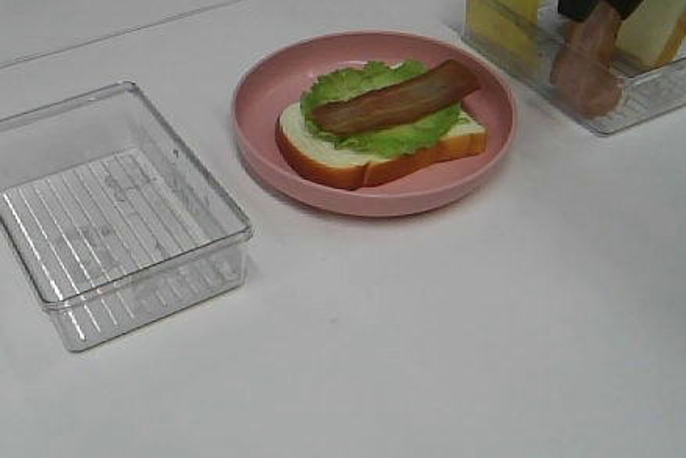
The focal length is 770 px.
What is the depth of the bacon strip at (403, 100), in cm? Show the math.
Actual size ≈ 12.3 cm
Opposite edges: (324, 128), (475, 75)
Size in pixels = √((475 - 324)² + (128 - 75)²) = 160 px
Distance = focal length × actual size / size in pixels = 770 × 12.3 / 160 = 59.2 cm
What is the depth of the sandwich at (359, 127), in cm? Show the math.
Actual size ≈ 13.6 cm
Opposite edges: (279, 147), (460, 102)
Size in pixels = √((460 - 279)² + (147 - 102)²) = 187 px
Distance = focal length × actual size / size in pixels = 770 × 13.6 / 187 = 56.0 cm
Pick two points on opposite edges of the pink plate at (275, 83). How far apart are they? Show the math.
Actual size ≈ 20.5 cm
Opposite edges: (235, 124), (516, 124)
Size in pixels = 516 - 235 = 281 px
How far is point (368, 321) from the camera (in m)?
0.476
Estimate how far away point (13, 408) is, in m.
0.440
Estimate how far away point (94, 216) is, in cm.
54.7
